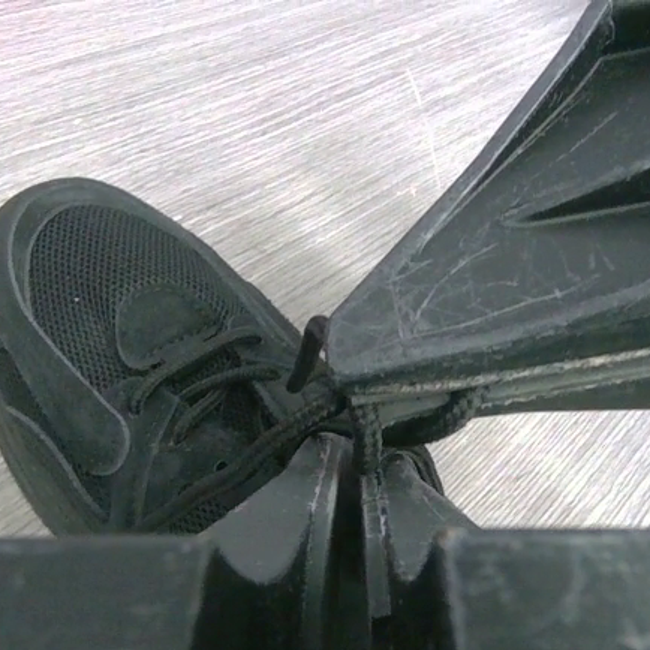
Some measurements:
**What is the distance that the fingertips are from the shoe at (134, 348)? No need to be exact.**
7 centimeters

